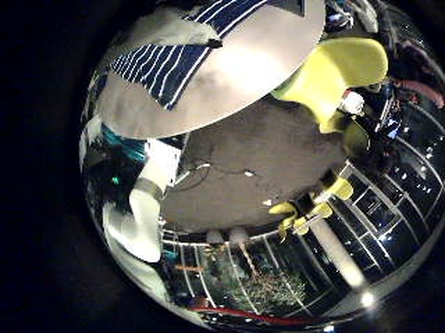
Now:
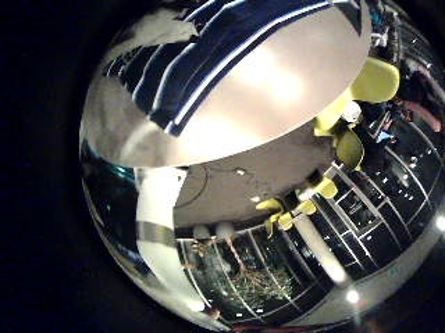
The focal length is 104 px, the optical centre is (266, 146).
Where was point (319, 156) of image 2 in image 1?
[331, 155]
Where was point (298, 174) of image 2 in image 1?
[310, 175]
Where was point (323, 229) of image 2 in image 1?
[341, 233]
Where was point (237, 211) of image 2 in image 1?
[249, 216]
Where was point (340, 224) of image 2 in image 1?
[358, 226]
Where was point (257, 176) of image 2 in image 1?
[268, 178]
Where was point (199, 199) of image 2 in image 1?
[211, 202]
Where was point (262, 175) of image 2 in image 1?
[272, 177]
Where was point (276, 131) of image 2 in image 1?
[232, 107]
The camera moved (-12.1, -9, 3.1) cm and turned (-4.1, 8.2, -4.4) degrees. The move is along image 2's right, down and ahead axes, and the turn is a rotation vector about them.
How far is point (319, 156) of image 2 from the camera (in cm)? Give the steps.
Match in image 1: (331, 155)
Lens distortion: too large to triangulate
Estimated depth ≈ 215.2 cm
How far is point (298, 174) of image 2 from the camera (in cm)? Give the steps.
Match in image 1: (310, 175)
Lens distortion: small
Without the rotation = (310, 175) rotated by (4.1, -8.2, 4.4) degrees = (291, 168)
Parallax in x = 291 − 298 = -7 px, too small to triangulate
Estimated depth ≈ 220.3 cm
